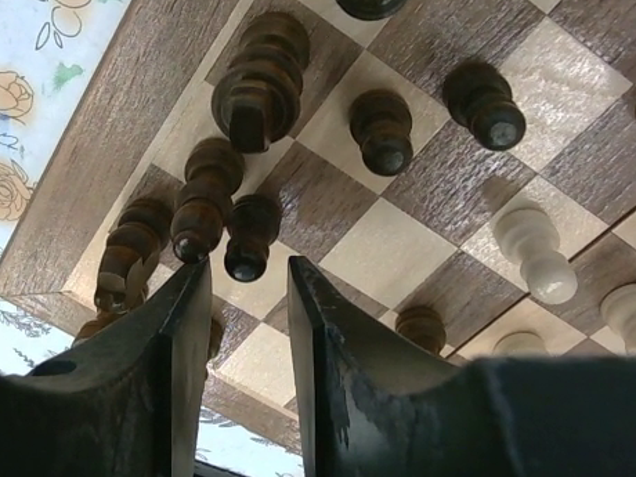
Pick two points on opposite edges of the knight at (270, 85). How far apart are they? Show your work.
Physical span: about 1.4 cm
Edge pixels: (230, 64), (299, 101)
Apparent span = sqrt((299 - 230)^2 + (101 - 64)^2) = 78 px
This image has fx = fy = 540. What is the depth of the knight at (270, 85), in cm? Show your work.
Depth = focal length * physical span / apparent span = 540 * 1.4 / 78 = 9.7 cm
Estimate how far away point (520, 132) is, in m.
0.12
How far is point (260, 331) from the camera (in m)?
0.19
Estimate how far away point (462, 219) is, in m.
0.16
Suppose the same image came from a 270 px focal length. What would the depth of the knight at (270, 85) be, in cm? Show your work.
Depth = focal length * physical span / apparent span = 270 * 1.4 / 78 = 4.8 cm
